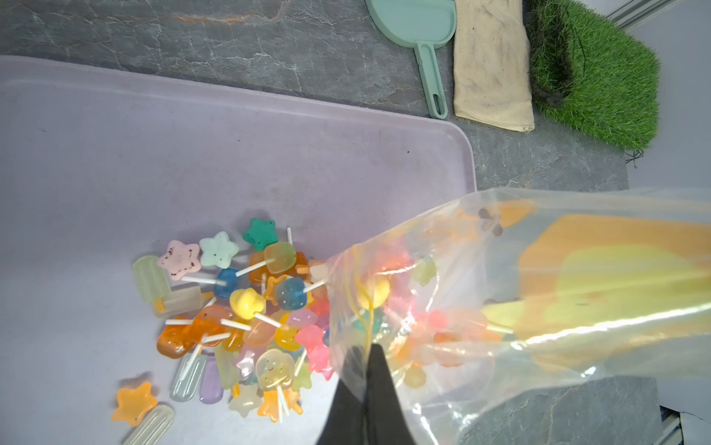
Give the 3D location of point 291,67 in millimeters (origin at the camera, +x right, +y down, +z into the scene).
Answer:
(-58, -126, 221)

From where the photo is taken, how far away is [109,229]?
0.520ft

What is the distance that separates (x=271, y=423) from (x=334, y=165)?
7.69 inches

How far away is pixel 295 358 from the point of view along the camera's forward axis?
0.612 feet

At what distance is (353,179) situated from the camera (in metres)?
0.231

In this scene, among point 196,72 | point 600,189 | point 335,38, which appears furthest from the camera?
point 600,189

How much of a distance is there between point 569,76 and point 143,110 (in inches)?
17.74

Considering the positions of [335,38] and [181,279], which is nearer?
[181,279]

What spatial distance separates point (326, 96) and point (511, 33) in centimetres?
29.0

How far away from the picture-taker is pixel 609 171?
43.5 cm

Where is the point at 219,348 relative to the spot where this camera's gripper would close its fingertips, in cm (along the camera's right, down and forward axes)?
(-9.4, 3.1, 7.4)

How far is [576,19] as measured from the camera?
0.332 meters

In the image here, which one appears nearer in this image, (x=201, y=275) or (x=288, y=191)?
(x=201, y=275)

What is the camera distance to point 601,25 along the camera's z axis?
1.202ft

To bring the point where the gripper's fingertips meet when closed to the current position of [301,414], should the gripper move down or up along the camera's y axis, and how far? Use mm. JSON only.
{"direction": "down", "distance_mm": 90}

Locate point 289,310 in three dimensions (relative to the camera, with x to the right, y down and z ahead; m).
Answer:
(-0.049, 0.061, 0.179)

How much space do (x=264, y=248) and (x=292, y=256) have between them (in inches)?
0.84

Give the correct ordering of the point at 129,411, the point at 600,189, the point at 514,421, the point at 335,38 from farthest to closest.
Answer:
1. the point at 600,189
2. the point at 514,421
3. the point at 335,38
4. the point at 129,411

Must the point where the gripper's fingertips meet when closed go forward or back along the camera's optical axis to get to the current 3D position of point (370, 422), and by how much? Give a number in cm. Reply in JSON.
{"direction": "back", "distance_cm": 3.2}

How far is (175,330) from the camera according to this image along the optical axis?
0.166 m

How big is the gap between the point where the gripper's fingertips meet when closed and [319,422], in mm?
146

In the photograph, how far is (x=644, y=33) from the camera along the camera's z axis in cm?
46.5

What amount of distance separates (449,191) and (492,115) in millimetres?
120

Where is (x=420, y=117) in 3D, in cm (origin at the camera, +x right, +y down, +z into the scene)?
(6.6, -9.9, 26.0)

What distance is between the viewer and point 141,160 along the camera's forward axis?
16.9 centimetres

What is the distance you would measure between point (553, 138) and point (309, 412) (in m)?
0.453

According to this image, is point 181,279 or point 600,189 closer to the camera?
point 181,279
